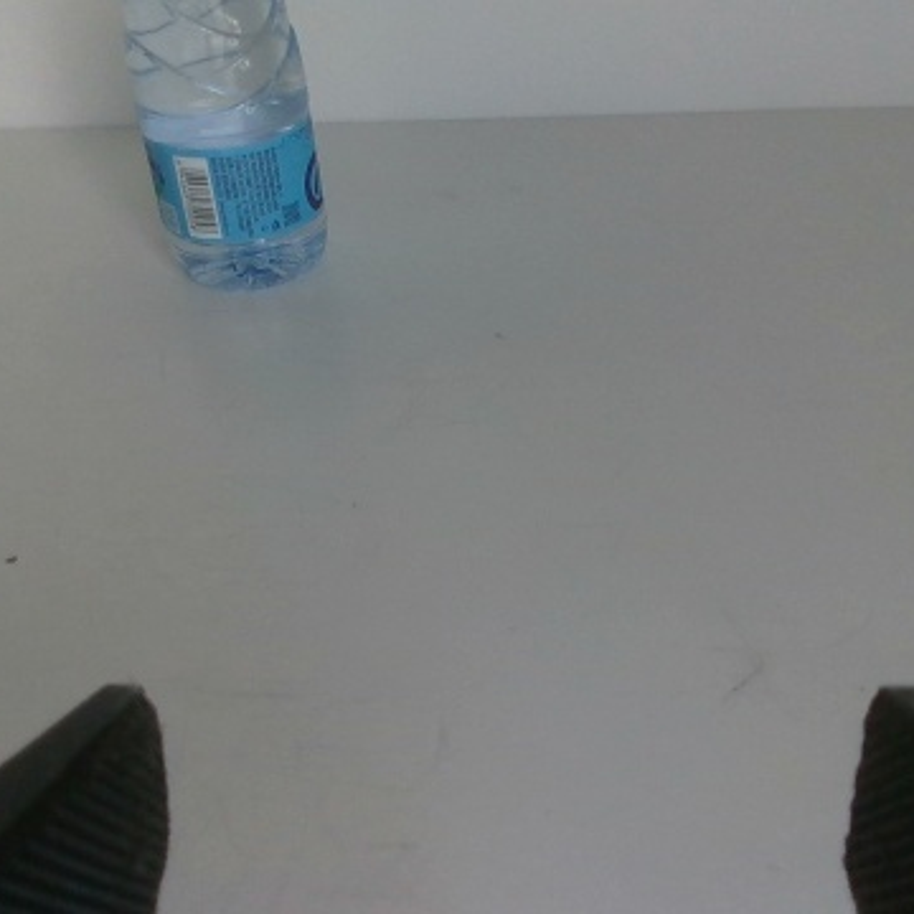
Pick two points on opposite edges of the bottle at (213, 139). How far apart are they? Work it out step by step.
Real size ≈ 6.2 cm
Edges: (147, 151), (310, 124)
Size in the image = √((310 - 147)² + (151 - 124)²) = 165 px
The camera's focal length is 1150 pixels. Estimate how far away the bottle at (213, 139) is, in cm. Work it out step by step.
Distance from the camera = focal length · real size / size in the image = 1150 · 6.2 / 165 = 43.2 cm
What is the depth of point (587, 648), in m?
0.307
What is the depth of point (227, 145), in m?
0.427
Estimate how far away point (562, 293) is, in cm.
45.6
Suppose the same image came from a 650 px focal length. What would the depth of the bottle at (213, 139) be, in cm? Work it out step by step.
Distance from the camera = focal length · real size / size in the image = 650 · 6.2 / 165 = 24.4 cm
